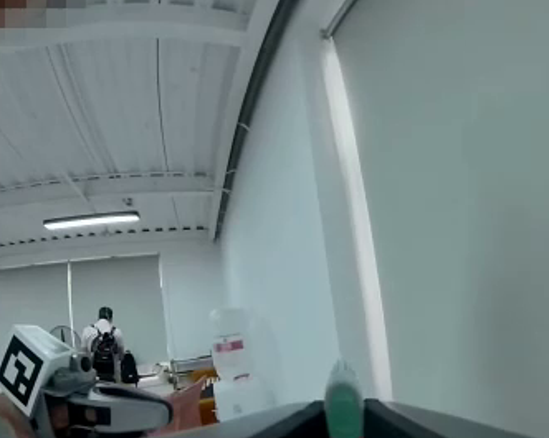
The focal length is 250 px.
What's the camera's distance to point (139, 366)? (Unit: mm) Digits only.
4070
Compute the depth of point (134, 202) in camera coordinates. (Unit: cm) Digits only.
357.4
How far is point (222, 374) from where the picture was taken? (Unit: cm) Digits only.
145.9
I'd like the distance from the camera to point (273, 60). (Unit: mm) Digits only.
1508
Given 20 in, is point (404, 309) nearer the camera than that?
no
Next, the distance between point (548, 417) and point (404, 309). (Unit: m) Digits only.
0.467
